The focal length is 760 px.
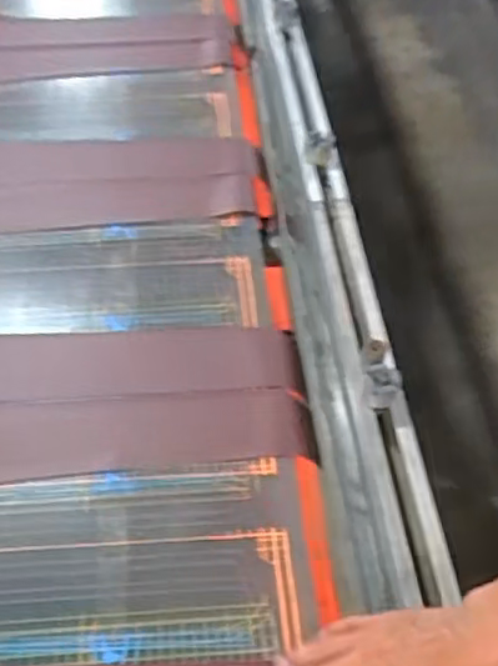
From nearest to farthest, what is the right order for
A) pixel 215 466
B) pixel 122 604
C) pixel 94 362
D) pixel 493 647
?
1. pixel 493 647
2. pixel 122 604
3. pixel 215 466
4. pixel 94 362

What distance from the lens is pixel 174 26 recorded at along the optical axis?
1.278 m

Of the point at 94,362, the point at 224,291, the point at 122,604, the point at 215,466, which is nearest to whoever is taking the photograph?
the point at 122,604

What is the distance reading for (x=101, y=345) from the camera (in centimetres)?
83.4

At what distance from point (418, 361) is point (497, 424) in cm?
23.7

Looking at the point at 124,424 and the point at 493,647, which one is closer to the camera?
the point at 493,647

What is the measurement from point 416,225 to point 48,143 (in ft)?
3.950

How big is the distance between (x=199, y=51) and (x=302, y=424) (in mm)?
706

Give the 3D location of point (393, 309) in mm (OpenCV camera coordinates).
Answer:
(352, -52, 1902)

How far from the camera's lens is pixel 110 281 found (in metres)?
0.908

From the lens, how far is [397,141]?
2.247 meters

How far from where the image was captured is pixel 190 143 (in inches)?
42.50

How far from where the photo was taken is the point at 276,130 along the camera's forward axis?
105.9cm

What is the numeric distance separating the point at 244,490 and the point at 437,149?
1746mm

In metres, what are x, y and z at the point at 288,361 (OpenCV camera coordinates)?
(0.043, 0.034, 0.841)

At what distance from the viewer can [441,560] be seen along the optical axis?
25.35 inches

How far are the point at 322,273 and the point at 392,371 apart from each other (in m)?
0.200

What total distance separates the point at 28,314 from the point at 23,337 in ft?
0.118

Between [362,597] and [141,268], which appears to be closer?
[362,597]

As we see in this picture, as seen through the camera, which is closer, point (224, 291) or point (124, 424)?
point (124, 424)

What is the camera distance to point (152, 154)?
1.064 m

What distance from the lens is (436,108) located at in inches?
90.96

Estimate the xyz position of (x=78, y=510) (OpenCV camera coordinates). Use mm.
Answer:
(-162, 168, 698)
